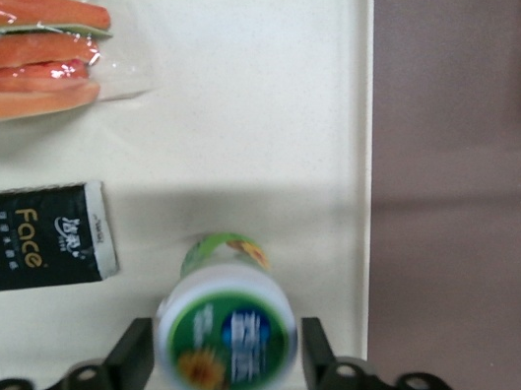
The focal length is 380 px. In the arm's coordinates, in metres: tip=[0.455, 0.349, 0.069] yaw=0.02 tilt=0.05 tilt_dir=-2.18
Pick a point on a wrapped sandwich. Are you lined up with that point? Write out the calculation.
Wrapped sandwich: at (24, 57)
Going straight down, the gripper lands at: (229, 330)
Gap right in the image: about -0.088 m
Gap up in the image: about 0.114 m
Image right, in the arm's axes = (cos(yaw), sin(yaw)) = (cos(0.02), sin(0.02)) = (1.000, 0.020)
Image up, in the arm's axes = (-sin(yaw), cos(yaw)) = (-0.020, 1.000)
Move = gap right * image right + gap up * image up = -0.088 * (1.000, 0.020) + 0.114 * (-0.020, 1.000) = (-0.090, 0.112) m
New position = tip + move = (0.455, 0.349) + (-0.090, 0.112) = (0.365, 0.461) m
Distance to move = sqrt((-0.090)^2 + 0.112^2) = 0.144 m
Lined up (within 0.02 m)? 0.144 >= 0.02, so no
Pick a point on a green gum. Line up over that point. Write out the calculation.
Green gum: at (227, 342)
Going straight down, the gripper lands at: (229, 330)
Gap right in the image: about 0.000 m
Gap up in the image: about 0.004 m
Image right, in the arm's axes = (cos(yaw), sin(yaw)) = (cos(0.02), sin(0.02)) = (1.000, 0.020)
Image up, in the arm's axes = (-sin(yaw), cos(yaw)) = (-0.020, 1.000)
Move = gap right * image right + gap up * image up = 0.000 * (1.000, 0.020) + 0.004 * (-0.020, 1.000) = (0.000, 0.004) m
New position = tip + move = (0.455, 0.349) + (0.000, 0.004) = (0.455, 0.353) m
Distance to move = sqrt(0.000^2 + 0.004^2) = 0.004 m
Lined up before the move (within 0.02 m)? 0.004 < 0.02, so yes
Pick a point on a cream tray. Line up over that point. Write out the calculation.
Cream tray: at (259, 82)
Going straight down, the gripper lands at: (229, 330)
Gap right in the image: about 0.012 m
Gap up in the image: about 0.108 m
Image right, in the arm's axes = (cos(yaw), sin(yaw)) = (cos(0.02), sin(0.02)) = (1.000, 0.020)
Image up, in the arm's axes = (-sin(yaw), cos(yaw)) = (-0.020, 1.000)
Move = gap right * image right + gap up * image up = 0.012 * (1.000, 0.020) + 0.108 * (-0.020, 1.000) = (0.010, 0.108) m
New position = tip + move = (0.455, 0.349) + (0.010, 0.108) = (0.465, 0.457) m
Distance to move = sqrt(0.010^2 + 0.108^2) = 0.108 m
Lined up before the move (within 0.02 m)? 0.108 >= 0.02, so no
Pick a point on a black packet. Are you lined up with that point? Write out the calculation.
Black packet: at (33, 234)
Going straight down, the gripper lands at: (229, 330)
Gap right in the image: about -0.106 m
Gap up in the image: about 0.029 m
Image right, in the arm's axes = (cos(yaw), sin(yaw)) = (cos(0.02), sin(0.02)) = (1.000, 0.020)
Image up, in the arm's axes = (-sin(yaw), cos(yaw)) = (-0.020, 1.000)
Move = gap right * image right + gap up * image up = -0.106 * (1.000, 0.020) + 0.029 * (-0.020, 1.000) = (-0.107, 0.027) m
New position = tip + move = (0.455, 0.349) + (-0.107, 0.027) = (0.348, 0.376) m
Distance to move = sqrt((-0.107)^2 + 0.027^2) = 0.110 m
Lined up (within 0.02 m)? 0.110 >= 0.02, so no
